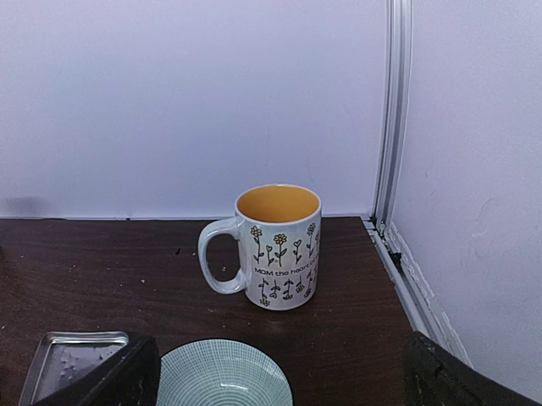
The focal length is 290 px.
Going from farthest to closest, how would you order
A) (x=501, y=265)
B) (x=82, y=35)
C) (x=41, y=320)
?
(x=82, y=35)
(x=41, y=320)
(x=501, y=265)

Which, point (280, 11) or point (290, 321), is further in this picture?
point (280, 11)

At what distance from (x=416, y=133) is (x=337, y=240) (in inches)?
8.06

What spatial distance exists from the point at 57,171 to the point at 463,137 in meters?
0.701

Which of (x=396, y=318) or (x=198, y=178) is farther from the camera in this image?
(x=198, y=178)

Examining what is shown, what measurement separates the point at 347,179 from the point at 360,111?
0.402 ft

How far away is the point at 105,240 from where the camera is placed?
430mm

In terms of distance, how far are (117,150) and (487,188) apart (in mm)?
560

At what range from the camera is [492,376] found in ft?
0.644

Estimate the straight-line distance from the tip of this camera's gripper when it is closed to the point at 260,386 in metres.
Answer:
0.133

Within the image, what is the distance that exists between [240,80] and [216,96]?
46 mm

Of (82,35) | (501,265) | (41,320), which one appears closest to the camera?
(501,265)

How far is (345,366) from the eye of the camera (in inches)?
9.42

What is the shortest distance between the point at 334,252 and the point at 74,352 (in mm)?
364

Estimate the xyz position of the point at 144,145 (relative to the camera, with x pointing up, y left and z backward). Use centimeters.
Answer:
(9.7, 22.9, -46.3)

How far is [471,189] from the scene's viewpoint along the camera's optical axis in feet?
0.890

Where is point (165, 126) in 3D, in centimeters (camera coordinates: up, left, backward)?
(12.6, 18.4, -45.0)

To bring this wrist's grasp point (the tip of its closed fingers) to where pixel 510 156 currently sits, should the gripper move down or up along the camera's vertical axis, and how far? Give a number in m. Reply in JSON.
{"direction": "up", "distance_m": 0.096}

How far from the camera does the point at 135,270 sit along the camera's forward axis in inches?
14.52

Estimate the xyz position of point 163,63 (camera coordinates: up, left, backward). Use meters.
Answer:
(0.222, 0.181, -0.405)

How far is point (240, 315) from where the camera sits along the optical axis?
305mm

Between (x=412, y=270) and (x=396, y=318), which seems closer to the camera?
(x=396, y=318)

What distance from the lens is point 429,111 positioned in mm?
346

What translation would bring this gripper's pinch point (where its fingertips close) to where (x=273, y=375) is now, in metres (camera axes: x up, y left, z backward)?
(-0.073, 0.003, -0.092)

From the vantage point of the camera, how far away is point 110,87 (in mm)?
416

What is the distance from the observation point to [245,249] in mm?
277

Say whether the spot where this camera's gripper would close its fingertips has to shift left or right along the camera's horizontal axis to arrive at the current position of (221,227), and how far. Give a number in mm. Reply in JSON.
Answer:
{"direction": "left", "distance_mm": 53}
